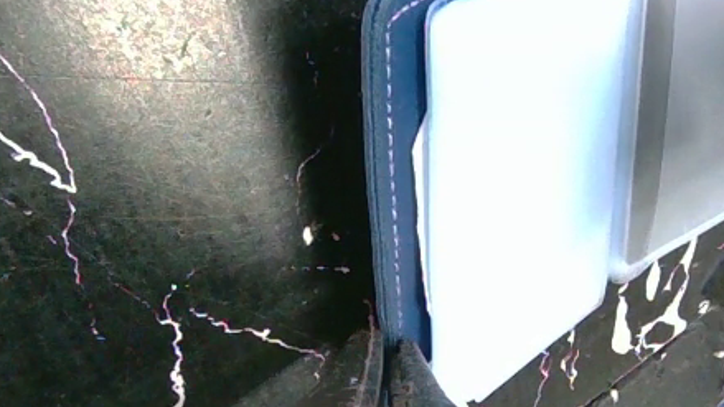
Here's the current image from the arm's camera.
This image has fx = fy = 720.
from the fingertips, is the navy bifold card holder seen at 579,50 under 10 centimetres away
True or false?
true
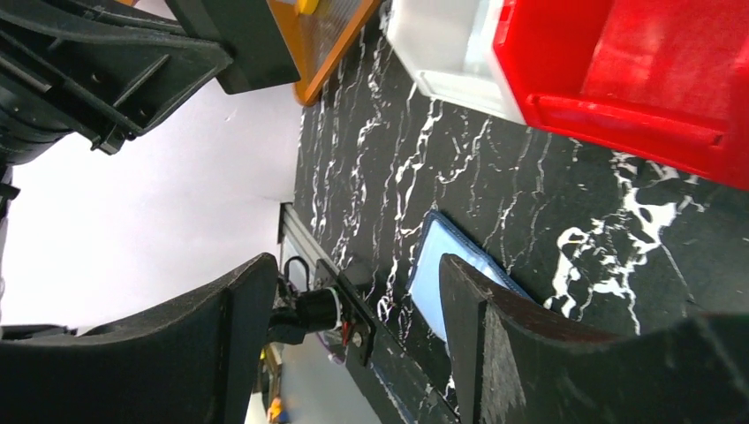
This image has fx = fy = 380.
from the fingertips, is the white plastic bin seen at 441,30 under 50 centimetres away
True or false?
true
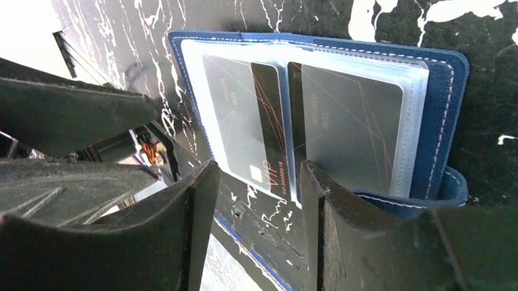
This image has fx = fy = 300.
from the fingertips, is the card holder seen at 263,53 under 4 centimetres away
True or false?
false
